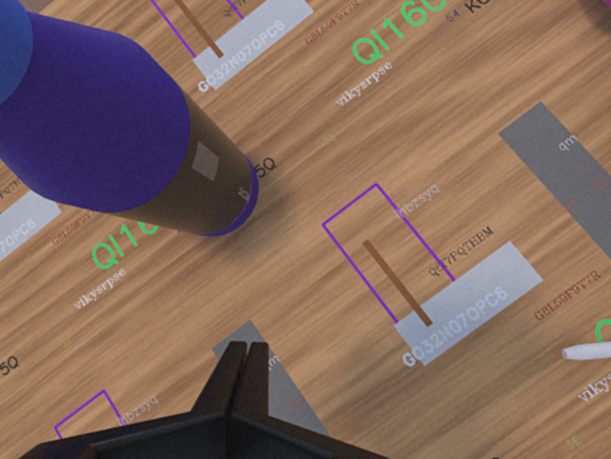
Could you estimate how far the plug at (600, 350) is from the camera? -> 18.5 cm
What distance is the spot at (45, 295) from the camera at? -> 23.0 cm
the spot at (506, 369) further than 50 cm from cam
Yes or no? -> no
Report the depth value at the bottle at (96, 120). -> 9.7 cm
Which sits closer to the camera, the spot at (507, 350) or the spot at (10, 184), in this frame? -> the spot at (507, 350)
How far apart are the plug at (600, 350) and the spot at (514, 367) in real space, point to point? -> 3.8 cm
